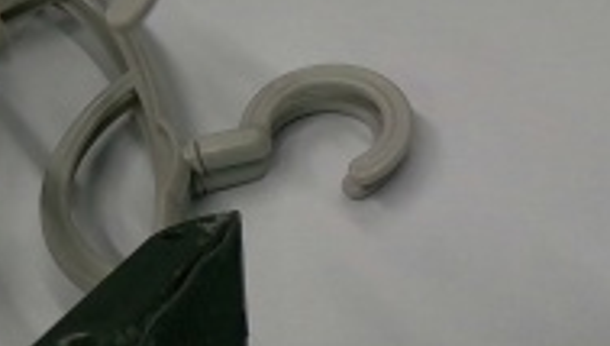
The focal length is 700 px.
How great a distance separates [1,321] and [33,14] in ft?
0.619

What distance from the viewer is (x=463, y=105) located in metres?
0.288

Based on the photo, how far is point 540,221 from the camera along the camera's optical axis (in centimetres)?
24.1

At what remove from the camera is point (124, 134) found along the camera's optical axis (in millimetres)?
310

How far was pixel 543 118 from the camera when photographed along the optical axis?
274mm

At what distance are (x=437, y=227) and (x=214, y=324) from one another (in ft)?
0.551

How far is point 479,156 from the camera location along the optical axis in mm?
267

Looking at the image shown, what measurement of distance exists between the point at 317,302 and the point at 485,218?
2.63 inches

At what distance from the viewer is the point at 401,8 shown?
1.118 ft

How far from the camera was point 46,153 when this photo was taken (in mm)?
314

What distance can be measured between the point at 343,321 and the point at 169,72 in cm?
16.2

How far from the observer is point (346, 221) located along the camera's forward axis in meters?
0.258

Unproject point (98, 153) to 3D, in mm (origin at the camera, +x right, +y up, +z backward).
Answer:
(-82, 8, -304)

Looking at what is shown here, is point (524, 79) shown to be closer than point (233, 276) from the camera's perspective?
No

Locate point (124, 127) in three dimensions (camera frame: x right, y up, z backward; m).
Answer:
(-0.074, 0.019, -0.313)

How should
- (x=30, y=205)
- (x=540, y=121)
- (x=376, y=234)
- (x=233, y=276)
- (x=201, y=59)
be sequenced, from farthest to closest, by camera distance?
(x=201, y=59) > (x=30, y=205) > (x=540, y=121) > (x=376, y=234) > (x=233, y=276)

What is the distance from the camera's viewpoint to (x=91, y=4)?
14.46 inches

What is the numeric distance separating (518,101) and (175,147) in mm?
137

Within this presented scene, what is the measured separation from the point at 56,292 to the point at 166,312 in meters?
0.198

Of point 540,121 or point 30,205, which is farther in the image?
point 30,205

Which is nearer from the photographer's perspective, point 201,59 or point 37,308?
point 37,308

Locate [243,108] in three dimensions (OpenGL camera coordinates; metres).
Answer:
(-0.025, 0.028, -0.312)

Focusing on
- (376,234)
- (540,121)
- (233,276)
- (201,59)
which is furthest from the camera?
(201,59)
